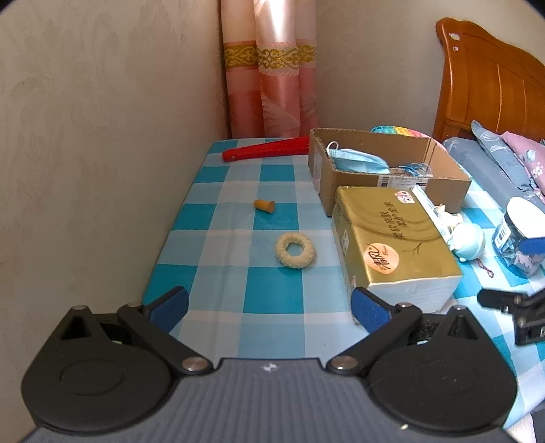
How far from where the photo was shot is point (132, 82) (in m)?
0.192

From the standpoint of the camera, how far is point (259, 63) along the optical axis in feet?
1.603

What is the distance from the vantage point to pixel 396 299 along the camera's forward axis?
0.582 feet

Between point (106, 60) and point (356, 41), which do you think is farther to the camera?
point (356, 41)

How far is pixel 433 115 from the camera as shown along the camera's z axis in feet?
3.316

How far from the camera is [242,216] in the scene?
319mm

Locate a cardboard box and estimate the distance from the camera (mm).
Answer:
[446,168], 325 mm

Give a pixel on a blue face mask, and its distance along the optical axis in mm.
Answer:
(358,161), 294 mm

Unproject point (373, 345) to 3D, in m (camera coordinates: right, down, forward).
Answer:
(0.030, 0.033, 0.063)

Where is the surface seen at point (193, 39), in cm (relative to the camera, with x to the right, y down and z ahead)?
(-12.8, -31.8, 33.0)

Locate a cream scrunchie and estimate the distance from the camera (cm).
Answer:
[295, 249], 27.3 cm

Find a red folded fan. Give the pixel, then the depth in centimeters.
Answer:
[266, 151], 43.9 centimeters

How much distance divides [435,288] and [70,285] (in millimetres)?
275

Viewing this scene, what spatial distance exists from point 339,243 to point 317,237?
0.035m

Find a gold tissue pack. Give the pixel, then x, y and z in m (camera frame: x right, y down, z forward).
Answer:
(391, 238), at (0.102, 0.009, 0.195)

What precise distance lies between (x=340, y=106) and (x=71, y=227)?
116.8 cm

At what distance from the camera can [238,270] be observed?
10.03 inches

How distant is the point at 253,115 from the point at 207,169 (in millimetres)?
267

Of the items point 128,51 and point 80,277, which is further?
point 128,51

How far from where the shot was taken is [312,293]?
0.230 metres

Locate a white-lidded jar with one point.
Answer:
[521,234]

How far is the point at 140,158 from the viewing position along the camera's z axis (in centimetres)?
23.0
